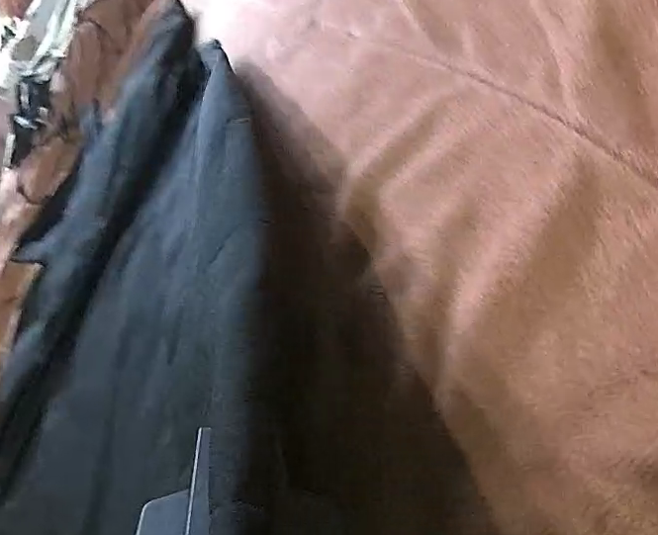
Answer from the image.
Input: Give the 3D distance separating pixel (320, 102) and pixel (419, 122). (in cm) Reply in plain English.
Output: Straight line: 6.9 centimetres.
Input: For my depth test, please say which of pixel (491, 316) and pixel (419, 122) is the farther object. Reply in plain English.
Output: Pixel (419, 122), I'd say.
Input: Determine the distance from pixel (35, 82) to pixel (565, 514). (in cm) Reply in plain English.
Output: The distance is about 98.4 centimetres.
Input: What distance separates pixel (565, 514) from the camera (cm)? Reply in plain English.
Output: It's roughly 10.8 centimetres from the lens.
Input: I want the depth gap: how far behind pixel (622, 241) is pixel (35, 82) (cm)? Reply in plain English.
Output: Something like 75.5 centimetres.
